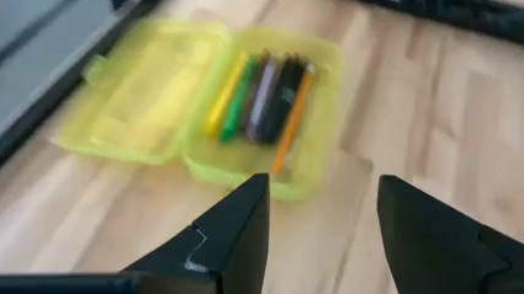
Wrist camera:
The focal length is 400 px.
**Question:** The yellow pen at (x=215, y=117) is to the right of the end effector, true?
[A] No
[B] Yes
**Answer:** A

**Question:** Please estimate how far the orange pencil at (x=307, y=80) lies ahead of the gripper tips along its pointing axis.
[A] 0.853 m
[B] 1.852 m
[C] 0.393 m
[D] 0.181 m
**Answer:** C

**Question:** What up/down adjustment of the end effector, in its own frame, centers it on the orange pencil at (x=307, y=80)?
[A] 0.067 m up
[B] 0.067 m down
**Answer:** B

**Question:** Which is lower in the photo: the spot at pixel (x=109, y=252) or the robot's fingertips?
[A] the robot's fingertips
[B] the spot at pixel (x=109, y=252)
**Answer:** B

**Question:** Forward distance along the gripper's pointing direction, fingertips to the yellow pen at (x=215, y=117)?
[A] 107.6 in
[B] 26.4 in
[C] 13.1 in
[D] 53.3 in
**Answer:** C

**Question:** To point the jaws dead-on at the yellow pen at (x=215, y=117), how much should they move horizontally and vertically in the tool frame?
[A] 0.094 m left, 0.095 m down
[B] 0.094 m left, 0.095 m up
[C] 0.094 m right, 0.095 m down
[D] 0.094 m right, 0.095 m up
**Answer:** A

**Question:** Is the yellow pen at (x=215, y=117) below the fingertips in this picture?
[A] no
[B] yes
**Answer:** A

